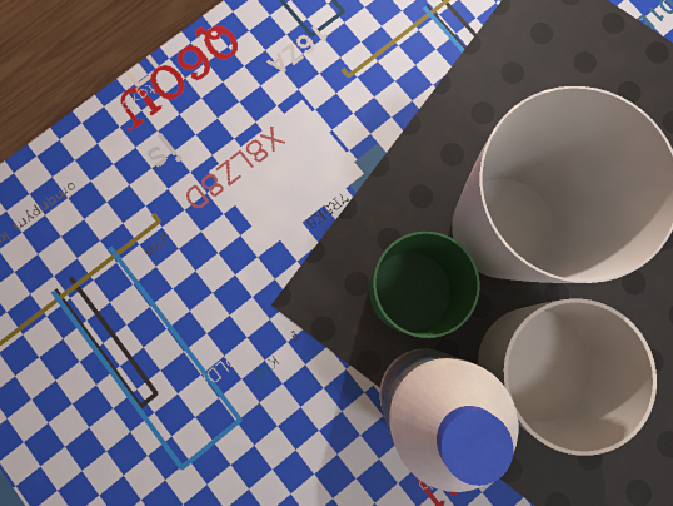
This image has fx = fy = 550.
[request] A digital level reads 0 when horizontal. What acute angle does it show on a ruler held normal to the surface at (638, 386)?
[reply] 2 degrees
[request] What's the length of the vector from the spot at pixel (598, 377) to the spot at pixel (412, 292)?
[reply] 13.8cm
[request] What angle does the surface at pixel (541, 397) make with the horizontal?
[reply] 0 degrees
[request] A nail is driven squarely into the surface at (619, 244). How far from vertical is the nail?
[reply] 85 degrees
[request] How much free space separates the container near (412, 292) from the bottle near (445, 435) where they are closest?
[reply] 1.1cm
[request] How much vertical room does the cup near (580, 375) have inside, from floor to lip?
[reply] 7.3cm
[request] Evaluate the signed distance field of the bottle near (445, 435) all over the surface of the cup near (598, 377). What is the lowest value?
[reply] 0.6cm
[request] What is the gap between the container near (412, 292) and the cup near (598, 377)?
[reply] 2.8cm
